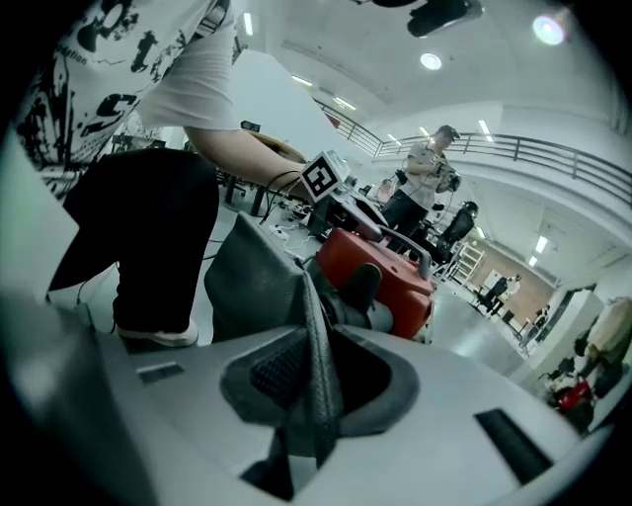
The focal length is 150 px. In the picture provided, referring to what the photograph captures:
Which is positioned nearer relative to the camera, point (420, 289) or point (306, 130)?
point (420, 289)

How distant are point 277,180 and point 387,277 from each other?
0.307 meters

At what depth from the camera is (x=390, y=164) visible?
472.3 cm

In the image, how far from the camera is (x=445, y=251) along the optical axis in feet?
5.001

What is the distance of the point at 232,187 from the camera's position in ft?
4.923

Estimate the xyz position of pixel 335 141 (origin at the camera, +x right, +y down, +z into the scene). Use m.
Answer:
(0.383, -3.214, 3.785)

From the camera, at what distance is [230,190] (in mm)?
1503

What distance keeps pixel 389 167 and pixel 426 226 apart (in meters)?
4.309

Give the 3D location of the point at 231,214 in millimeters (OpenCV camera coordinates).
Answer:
(-889, -356, 1307)

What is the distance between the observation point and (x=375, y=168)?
18.314 feet

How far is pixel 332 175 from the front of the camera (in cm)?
23.3

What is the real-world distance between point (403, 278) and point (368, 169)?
23.860 feet

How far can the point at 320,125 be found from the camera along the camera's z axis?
3.372 meters

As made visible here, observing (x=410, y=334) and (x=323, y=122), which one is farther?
(x=323, y=122)

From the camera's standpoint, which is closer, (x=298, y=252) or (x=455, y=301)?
(x=298, y=252)

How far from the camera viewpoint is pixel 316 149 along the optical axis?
367.8 centimetres

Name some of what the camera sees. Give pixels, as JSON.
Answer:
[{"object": "vacuum", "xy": [380, 267]}]

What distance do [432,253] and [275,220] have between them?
78.50 inches
